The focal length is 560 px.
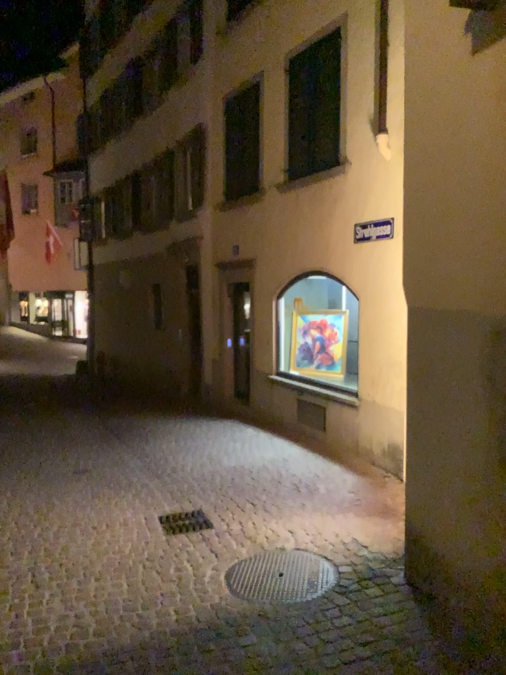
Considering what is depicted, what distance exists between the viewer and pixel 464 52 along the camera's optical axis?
2.82m

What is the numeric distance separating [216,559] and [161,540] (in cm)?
55

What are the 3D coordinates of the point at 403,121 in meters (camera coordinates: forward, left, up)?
(3.32, -0.89, 1.23)

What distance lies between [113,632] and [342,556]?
161cm

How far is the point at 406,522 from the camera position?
3.47 metres

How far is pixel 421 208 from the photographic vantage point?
324 centimetres

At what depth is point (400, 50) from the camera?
3.39 meters

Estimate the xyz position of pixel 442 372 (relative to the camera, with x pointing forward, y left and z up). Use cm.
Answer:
(311, -105, -23)

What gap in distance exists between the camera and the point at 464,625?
2.88 metres

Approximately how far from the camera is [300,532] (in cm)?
431

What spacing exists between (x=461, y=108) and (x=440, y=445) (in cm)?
179

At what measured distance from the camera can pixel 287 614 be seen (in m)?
3.15

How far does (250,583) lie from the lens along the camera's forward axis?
353 cm

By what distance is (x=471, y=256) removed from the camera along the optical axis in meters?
2.83

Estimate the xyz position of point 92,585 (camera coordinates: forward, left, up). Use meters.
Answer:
(3.51, 0.99, -1.59)

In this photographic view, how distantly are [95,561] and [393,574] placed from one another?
1.98m
